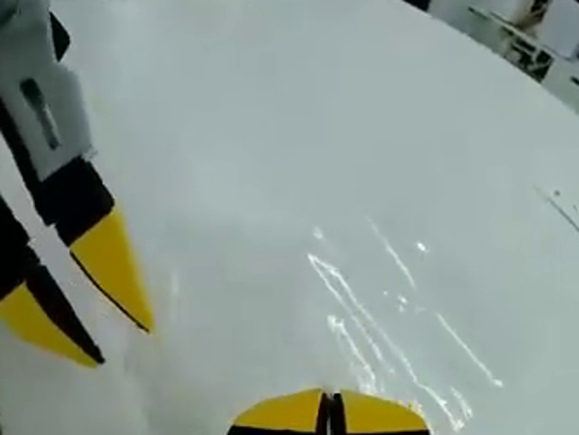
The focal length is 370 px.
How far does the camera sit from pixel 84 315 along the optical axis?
7.54 inches

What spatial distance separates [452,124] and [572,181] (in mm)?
227

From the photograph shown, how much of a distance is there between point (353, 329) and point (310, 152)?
178mm

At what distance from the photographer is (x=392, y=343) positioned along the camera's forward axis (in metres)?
0.220

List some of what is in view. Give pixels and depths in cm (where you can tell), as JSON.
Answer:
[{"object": "clear resealable bag", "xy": [381, 321]}, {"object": "white counter", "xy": [291, 133], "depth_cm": 35.7}]

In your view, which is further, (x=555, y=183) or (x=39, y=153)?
(x=555, y=183)

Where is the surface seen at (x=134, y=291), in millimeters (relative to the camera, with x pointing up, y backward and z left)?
(-27, -125, 57)

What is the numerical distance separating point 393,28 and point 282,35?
352 millimetres

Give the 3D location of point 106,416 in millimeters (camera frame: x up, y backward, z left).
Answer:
(-104, -156, 98)

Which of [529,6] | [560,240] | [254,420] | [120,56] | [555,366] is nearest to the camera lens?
[254,420]

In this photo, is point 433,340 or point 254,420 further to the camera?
point 433,340

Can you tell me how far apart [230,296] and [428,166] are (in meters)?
0.257

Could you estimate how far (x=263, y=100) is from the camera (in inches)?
15.44

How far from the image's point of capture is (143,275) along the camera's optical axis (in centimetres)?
22.0

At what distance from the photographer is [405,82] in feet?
1.703

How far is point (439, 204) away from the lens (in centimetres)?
32.7

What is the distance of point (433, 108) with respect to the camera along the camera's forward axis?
0.478 metres

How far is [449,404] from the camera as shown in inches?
7.59
